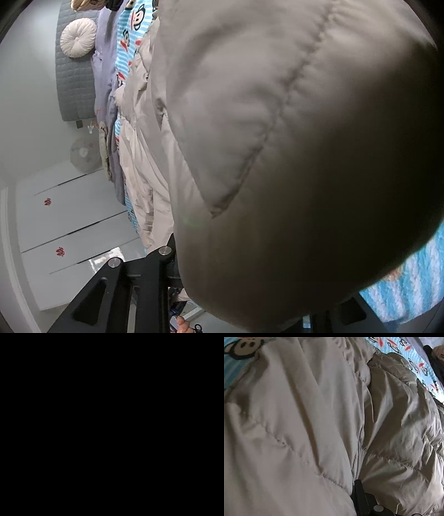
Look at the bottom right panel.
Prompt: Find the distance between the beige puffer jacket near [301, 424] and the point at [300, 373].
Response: Close to 35mm.

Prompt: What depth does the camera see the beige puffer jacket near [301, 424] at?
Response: Depth: 75mm.

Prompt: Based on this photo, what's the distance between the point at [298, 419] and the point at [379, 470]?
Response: ~100mm

